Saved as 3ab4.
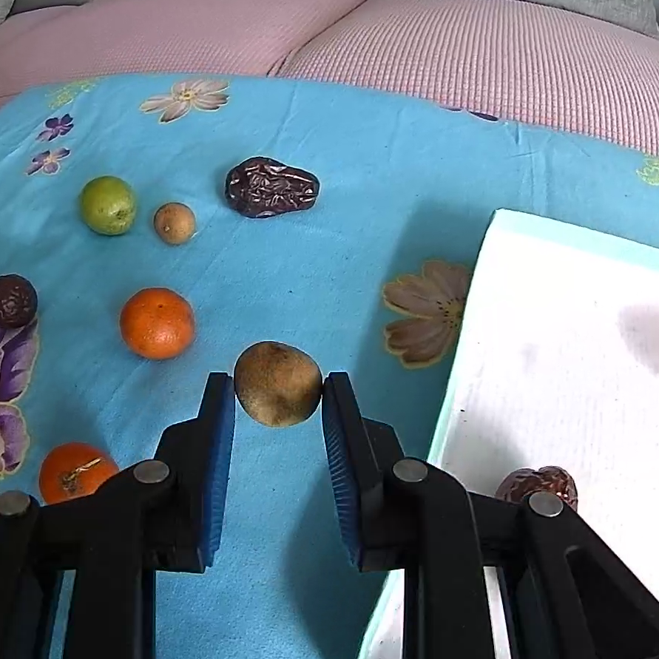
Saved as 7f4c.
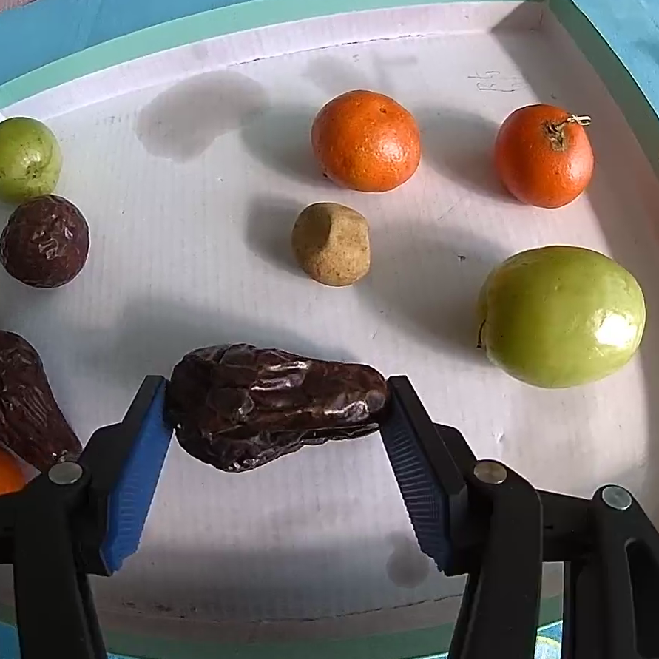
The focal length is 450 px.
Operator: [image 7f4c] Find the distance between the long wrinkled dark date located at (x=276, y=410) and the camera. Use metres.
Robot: 0.099 m
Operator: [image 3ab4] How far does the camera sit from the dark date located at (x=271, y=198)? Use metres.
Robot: 0.264 m
